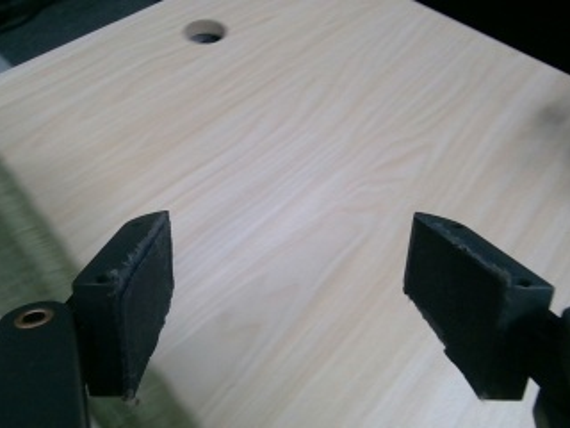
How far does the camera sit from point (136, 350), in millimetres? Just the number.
73
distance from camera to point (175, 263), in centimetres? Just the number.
28.1
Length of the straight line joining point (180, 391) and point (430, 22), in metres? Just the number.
0.489
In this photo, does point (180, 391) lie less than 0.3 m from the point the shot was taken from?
Yes
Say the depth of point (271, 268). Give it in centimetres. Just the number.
28.6
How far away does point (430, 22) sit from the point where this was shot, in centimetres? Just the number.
48.5
